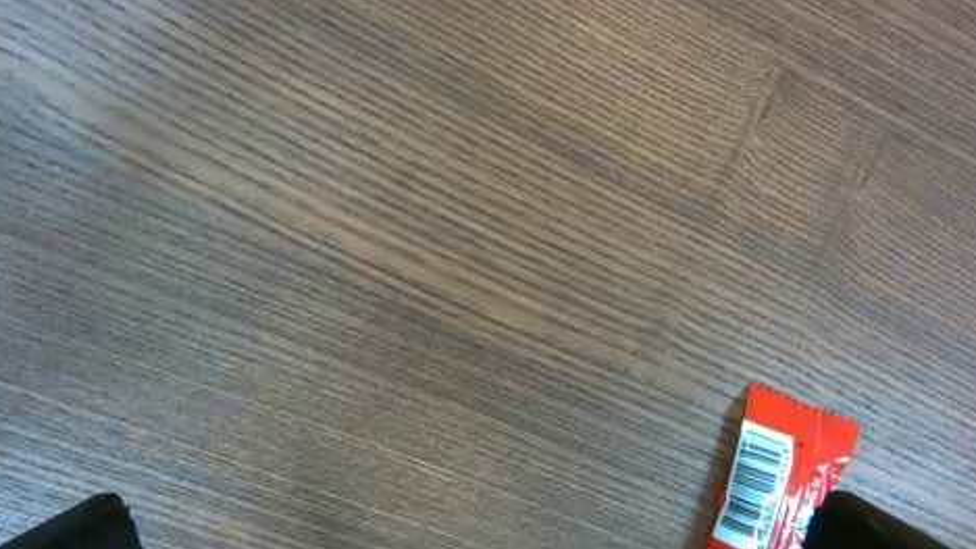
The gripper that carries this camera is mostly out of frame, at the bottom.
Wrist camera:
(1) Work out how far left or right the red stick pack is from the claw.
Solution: About 3.4 inches right.
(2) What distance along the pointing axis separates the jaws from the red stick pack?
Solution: Around 3.0 inches to go.
